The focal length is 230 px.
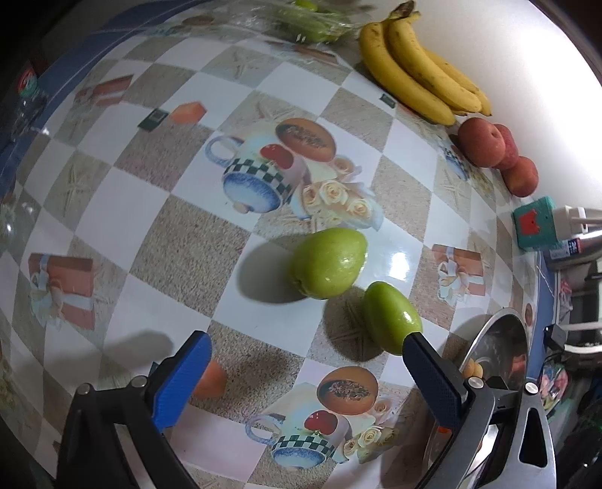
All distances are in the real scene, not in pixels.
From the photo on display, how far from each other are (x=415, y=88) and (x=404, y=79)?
1.7cm

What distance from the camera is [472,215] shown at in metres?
0.220

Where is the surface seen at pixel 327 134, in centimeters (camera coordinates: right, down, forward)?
(1.9, -11.2, 17.6)

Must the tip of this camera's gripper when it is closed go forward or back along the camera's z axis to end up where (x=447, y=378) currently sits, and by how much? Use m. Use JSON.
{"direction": "back", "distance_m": 0.064}

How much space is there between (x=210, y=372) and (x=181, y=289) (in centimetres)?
5.6

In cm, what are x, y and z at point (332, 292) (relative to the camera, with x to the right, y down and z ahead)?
(1.6, 1.5, 12.8)

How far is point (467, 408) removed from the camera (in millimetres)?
52

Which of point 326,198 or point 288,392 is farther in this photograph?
point 326,198

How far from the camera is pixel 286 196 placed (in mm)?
159

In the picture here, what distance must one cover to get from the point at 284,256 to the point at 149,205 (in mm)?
103

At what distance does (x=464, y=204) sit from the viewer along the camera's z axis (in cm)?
21.8

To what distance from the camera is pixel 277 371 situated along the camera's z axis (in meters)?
0.141

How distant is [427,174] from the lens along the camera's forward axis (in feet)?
0.669

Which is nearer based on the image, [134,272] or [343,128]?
[134,272]

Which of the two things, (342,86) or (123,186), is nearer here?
(123,186)

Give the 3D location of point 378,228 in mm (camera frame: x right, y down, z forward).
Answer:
(58, -29, 176)

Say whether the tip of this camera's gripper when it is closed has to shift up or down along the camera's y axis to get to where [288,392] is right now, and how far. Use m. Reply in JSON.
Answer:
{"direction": "down", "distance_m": 0.053}

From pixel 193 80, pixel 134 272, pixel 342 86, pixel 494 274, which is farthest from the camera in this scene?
pixel 494 274

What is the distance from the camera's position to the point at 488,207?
0.236 metres

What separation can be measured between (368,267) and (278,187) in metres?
0.088

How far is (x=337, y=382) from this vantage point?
151mm

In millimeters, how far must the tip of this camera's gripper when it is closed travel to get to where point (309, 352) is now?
31

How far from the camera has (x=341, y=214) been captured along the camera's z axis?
169mm

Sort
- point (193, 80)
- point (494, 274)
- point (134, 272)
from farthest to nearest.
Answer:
point (494, 274)
point (193, 80)
point (134, 272)

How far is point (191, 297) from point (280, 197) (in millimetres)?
90

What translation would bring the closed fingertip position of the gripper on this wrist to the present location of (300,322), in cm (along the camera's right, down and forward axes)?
(-0.3, 0.3, 2.0)

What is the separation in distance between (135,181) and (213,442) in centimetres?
19.7
